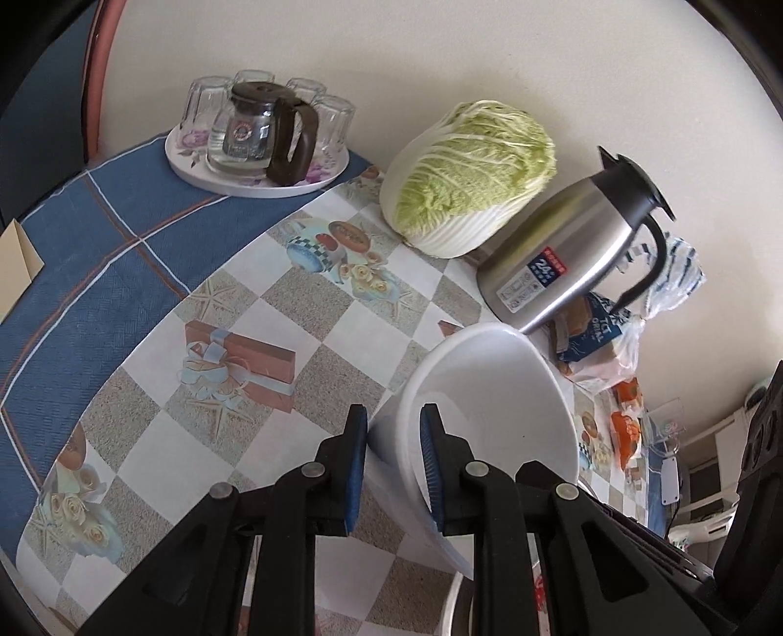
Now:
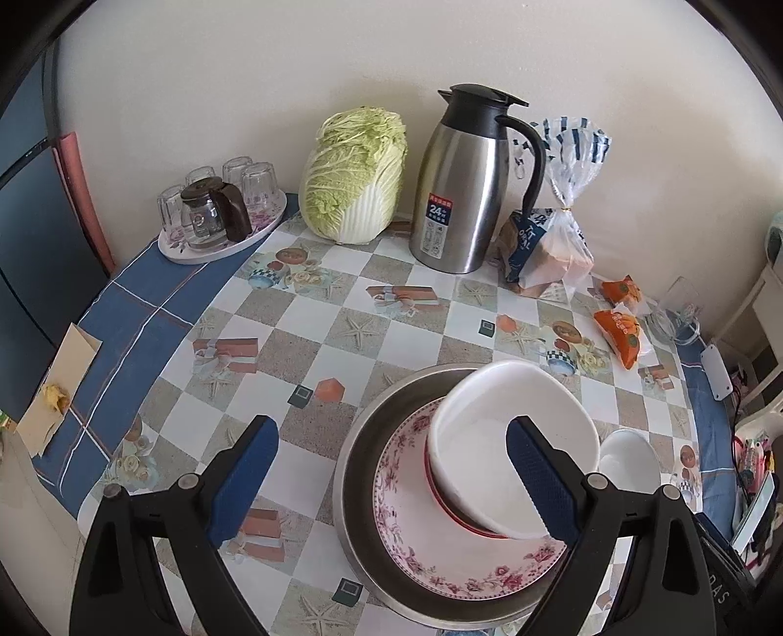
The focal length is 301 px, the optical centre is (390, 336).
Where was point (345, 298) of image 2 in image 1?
[415, 328]
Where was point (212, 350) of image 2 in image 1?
[218, 349]
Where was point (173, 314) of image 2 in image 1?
[160, 260]
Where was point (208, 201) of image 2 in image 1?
[266, 113]
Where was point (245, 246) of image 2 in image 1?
[285, 194]
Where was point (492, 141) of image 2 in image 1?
[629, 229]
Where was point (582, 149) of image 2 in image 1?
[685, 280]
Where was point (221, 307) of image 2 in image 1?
[240, 278]
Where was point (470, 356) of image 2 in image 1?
hidden
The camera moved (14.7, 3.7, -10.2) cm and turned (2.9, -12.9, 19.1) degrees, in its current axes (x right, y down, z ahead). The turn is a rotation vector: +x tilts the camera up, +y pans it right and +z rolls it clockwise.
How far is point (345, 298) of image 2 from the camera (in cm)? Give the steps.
In image 1: (415, 328)
Lens distortion: small
Corrected for the turn = (415, 328) rotated by (-2.9, 12.9, -19.1) degrees = (483, 323)
Shift in x = 483 - 345 = 138 px
Pixels from centre = 483 - 390 = 93 px
Depth = (focal length * move right - pixels from centre * move ahead) / shift = (301 * 14.7 - 93 * (-10.2)) / 138 = (4424.7 - (-948.6)) / 138 = 5373.3 / 138 = 38.9 cm
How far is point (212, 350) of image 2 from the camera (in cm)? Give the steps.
In image 1: (218, 349)
Lens distortion: too large to triangulate
Depth by eye: about 32.2 cm
